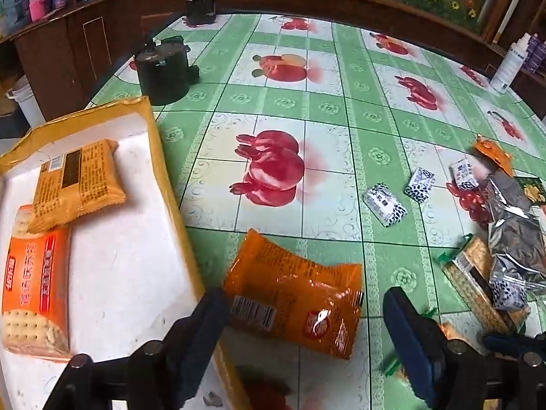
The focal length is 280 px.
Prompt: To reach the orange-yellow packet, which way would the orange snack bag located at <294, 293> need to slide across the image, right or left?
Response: Left.

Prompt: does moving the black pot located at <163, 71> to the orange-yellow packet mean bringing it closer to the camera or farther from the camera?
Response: Closer.

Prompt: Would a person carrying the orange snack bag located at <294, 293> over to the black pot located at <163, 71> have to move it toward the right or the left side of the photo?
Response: Left.

